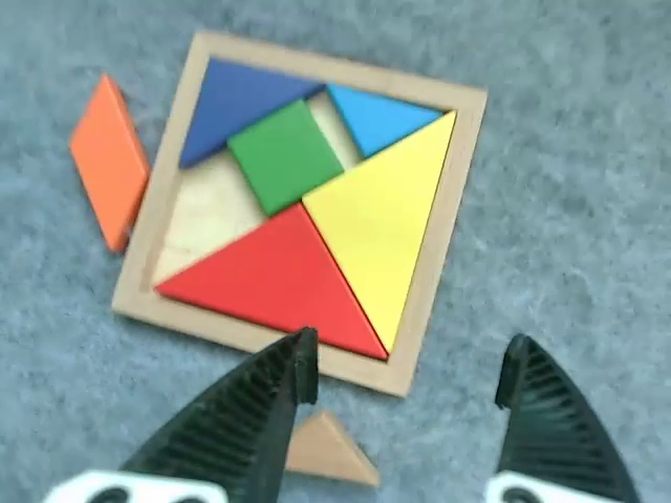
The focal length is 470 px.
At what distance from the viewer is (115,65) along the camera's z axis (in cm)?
20.4

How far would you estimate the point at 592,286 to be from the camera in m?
0.180

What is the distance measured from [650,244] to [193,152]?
0.180 m

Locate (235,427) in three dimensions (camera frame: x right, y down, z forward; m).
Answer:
(-0.021, 0.033, 0.090)

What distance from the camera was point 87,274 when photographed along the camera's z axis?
197 millimetres

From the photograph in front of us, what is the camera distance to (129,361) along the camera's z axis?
19.3cm

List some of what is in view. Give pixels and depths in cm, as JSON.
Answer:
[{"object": "large yellow triangle", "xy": [388, 224], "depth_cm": 18.0}, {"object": "large red triangle", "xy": [278, 284], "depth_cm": 18.1}, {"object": "small light blue triangle", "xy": [377, 117], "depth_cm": 18.4}, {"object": "grey felt-covered counter", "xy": [566, 210], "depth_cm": 18.3}, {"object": "square wooden tray", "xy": [435, 253], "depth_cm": 17.8}, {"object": "dark blue triangle", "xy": [236, 105], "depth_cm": 18.9}]

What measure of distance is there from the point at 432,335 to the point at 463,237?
0.133 ft

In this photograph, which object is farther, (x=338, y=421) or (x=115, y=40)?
(x=115, y=40)

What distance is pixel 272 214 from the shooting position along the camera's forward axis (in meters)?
0.184

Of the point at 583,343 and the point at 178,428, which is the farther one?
the point at 583,343

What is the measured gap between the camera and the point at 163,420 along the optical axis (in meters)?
0.190

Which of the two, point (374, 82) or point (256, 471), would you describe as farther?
point (374, 82)

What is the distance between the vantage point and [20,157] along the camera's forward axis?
204 mm

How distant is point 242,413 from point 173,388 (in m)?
0.111

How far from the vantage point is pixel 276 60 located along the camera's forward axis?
0.189 m

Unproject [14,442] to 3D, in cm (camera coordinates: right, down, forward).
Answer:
(-13.7, 7.8, 19.3)
